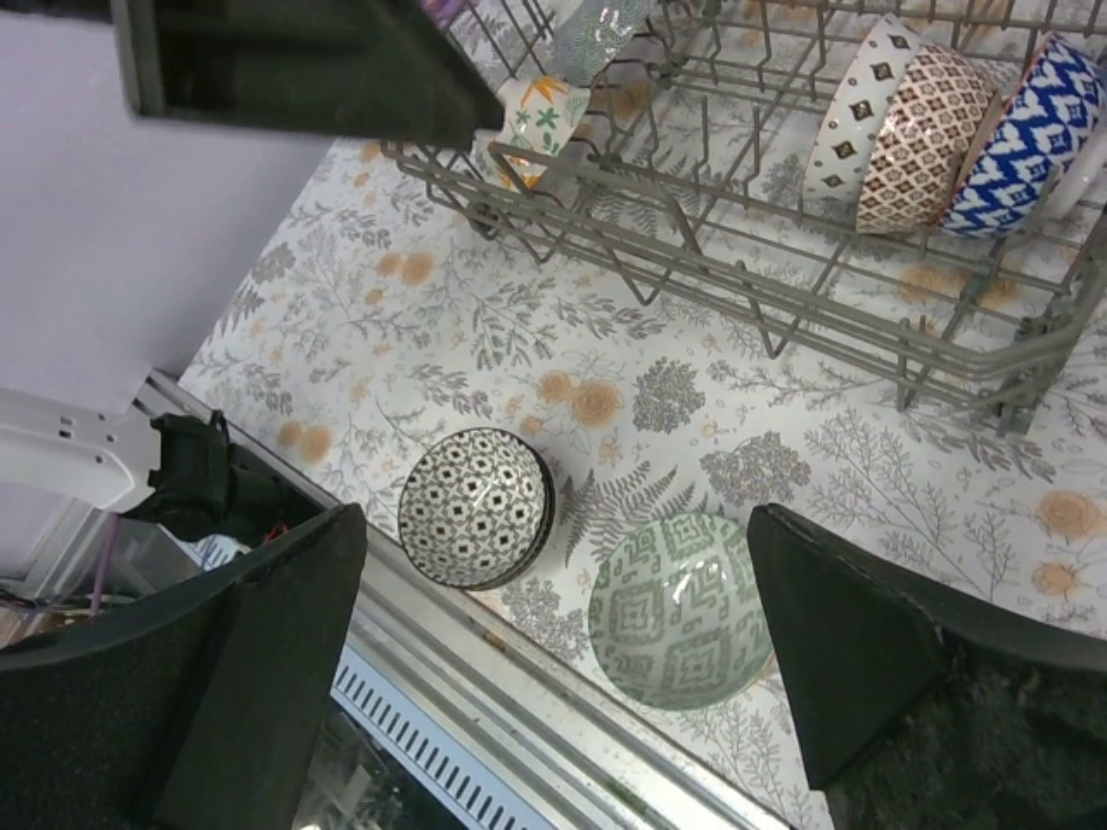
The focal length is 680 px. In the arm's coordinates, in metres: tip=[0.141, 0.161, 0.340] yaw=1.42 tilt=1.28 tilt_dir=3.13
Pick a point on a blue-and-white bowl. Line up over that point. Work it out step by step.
Blue-and-white bowl: at (1055, 108)
Spot straight below the gripper: (775, 626)
Error right in the image: about 0.182 m
Error up in the image: about 0.236 m
Image right, in the arm's axes = (cos(yaw), sin(yaw)) = (cos(1.42), sin(1.42)) = (0.150, 0.989)
Image up, in the arm's axes = (-sin(yaw), cos(yaw)) = (-0.989, 0.150)
Move = error right * image right + error up * image up = 0.182 * (0.150, 0.989) + 0.236 * (-0.989, 0.150) = (-0.206, 0.215) m
Target = tip + move = (0.141, 0.161) + (-0.206, 0.215) = (-0.065, 0.376) m
Distance to move = sqrt((-0.206)^2 + 0.215^2) = 0.298 m
Already lined up (within 0.02 m)? 0.298 >= 0.02, so no
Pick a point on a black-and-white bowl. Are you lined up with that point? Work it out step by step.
Black-and-white bowl: at (478, 493)
Spot straight below the gripper: (775, 626)
Error right in the image: about -0.187 m
Error up in the image: about 0.092 m
Image right, in the arm's axes = (cos(yaw), sin(yaw)) = (cos(1.42), sin(1.42)) = (0.150, 0.989)
Image up, in the arm's axes = (-sin(yaw), cos(yaw)) = (-0.989, 0.150)
Move = error right * image right + error up * image up = -0.187 * (0.150, 0.989) + 0.092 * (-0.989, 0.150) = (-0.119, -0.171) m
Target = tip + move = (0.141, 0.161) + (-0.119, -0.171) = (0.022, -0.010) m
Distance to move = sqrt((-0.119)^2 + (-0.171)^2) = 0.208 m
Lined up (within 0.02 m)? 0.208 >= 0.02, so no
